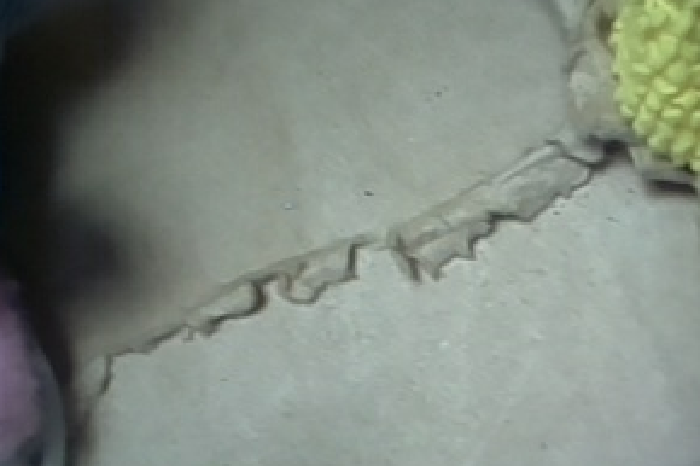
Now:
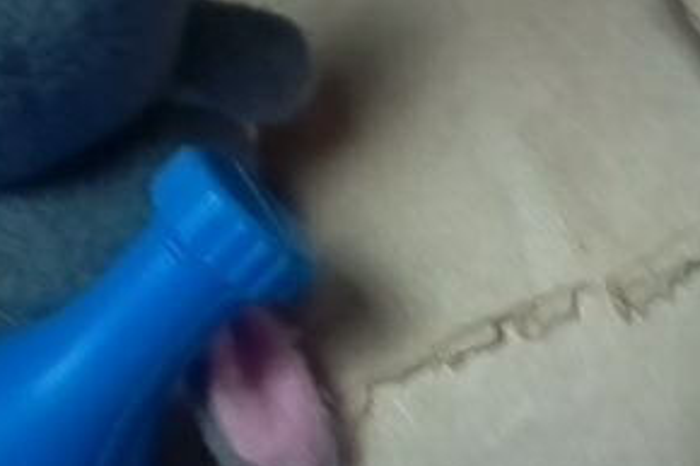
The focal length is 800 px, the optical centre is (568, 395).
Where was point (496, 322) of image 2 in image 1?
[257, 283]
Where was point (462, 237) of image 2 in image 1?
[230, 179]
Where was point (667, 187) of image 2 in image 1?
[477, 121]
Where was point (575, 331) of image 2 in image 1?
[352, 296]
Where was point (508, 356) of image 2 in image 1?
[271, 324]
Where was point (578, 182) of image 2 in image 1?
[370, 114]
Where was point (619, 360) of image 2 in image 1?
[404, 332]
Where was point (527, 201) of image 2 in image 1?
[309, 137]
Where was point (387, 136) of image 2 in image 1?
[158, 61]
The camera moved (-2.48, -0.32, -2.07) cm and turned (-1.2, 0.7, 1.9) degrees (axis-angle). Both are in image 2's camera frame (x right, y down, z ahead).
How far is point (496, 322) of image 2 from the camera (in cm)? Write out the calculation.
In image 1: (257, 283)
Lens distortion: small
Without the rotation = (257, 283) rotated by (1.2, -0.7, -1.9) degrees = (241, 276)
Parallax in x = 241 − 496 = -255 px
Pixels from centre = 241 − 568 = -327 px
Depth = (focal length × move right − pixels from centre × move ahead) ÷ parallax = (800 × (-2.48) − (-327) × (-2.07)) ÷ (-255) = (-1984 − 676.89) ÷ (-255) = -2660.89 ÷ (-255) = 10.4 cm
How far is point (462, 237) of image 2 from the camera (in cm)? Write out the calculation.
In image 1: (230, 179)
Lens distortion: small
Without the rotation = (230, 179) rotated by (1.2, -0.7, -1.9) degrees = (209, 171)
Parallax in x = 209 − 462 = -253 px
Pixels from centre = 209 − 568 = -359 px
Depth = (focal length × move right − pixels from centre × move ahead) ÷ parallax = (800 × (-2.48) − (-359) × (-2.07)) ÷ (-253) = (-1984 − 743.13) ÷ (-253) = -2727.13 ÷ (-253) = 10.8 cm
